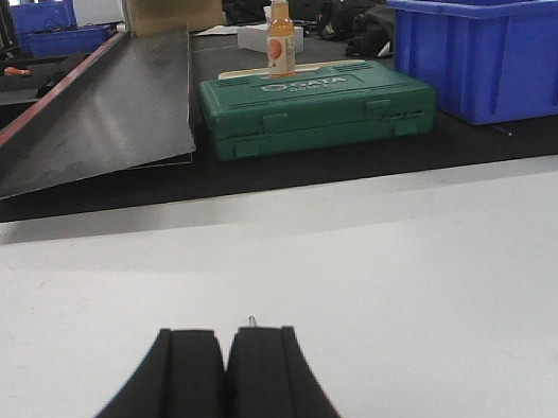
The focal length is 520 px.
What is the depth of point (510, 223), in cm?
61.1
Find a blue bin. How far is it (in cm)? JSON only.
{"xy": [487, 54], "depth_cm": 76.7}
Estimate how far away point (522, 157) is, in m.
0.789
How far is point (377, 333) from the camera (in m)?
0.454
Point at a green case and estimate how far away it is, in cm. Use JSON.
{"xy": [317, 106], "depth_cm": 77.4}
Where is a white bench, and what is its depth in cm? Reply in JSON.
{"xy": [429, 276], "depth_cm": 52.8}
